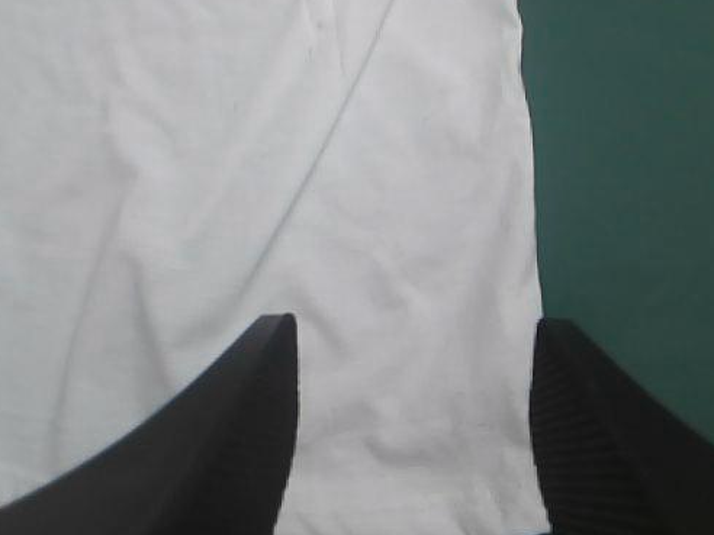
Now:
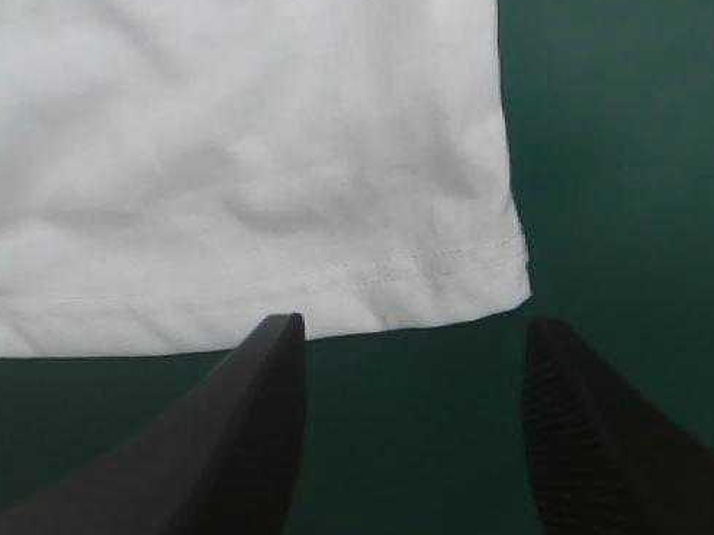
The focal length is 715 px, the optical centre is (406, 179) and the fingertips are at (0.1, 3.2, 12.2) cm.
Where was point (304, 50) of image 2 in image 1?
[425, 344]
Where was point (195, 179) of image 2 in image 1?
[350, 423]
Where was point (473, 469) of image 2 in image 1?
out of view
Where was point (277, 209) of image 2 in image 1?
[401, 448]
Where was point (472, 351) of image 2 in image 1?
out of view
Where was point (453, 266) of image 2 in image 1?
[515, 496]
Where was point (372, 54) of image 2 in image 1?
[467, 350]
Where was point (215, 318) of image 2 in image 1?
[353, 525]
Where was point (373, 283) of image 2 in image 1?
[461, 506]
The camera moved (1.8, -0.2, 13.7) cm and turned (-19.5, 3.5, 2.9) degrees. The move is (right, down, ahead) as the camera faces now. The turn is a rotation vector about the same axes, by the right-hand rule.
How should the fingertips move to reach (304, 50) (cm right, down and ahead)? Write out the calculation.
In image 1: (425, 344)
Lens distortion: small
Without the rotation = (425, 344) rotated by (19.5, -3.5, -2.9) degrees = (383, 97)
Parallax in x = 383 - 304 = 79 px
Pixels from centre = 383 - 406 = -23 px
Depth = (focal length * move right - pixels from centre * move ahead) / parallax = (715 * 1.8 - (-23) * 13.7) / 79 = (1287 - (-315.1)) / 79 = 1602.1 / 79 = 20.3 cm
Right of the camera = (x - centre x) * depth / focal length = (304 - 406) * 20.3 / 715 = -2.9 cm
Down from the camera = (y - centre y) * depth / focal length = (50 - 179) * 20.3 / 715 = -3.7 cm
Offset = (right, down, depth) - fingertips = (-2.9, -3.7, 20.3) - (0.1, 3.2, 12.2) = (-3.0, -6.9, 8.1) cm
Would the fingertips close on that exact spot? no
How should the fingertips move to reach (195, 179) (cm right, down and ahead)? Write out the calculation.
In image 1: (350, 423)
Lens distortion: small
Without the rotation = (350, 423) rotated by (19.5, -3.5, -2.9) degrees = (316, 175)
Parallax in x = 316 - 195 = 121 px
Pixels from centre = 316 - 406 = -90 px
Depth = (focal length * move right - pixels from centre * move ahead) / parallax = (715 * 1.8 - (-90) * 13.7) / 121 = (1287 - (-1233)) / 121 = 2520 / 121 = 20.8 cm
Right of the camera = (x - centre x) * depth / focal length = (195 - 406) * 20.8 / 715 = -6.1 cm
Down from the camera = (y - centre y) * depth / focal length = (179 - 179) * 20.8 / 715 = 0.0 cm
Offset = (right, down, depth) - fingertips = (-6.1, 0.0, 20.8) - (0.1, 3.2, 12.2) = (-6.2, -3.2, 8.6) cm
Would the fingertips close on that exact spot? no
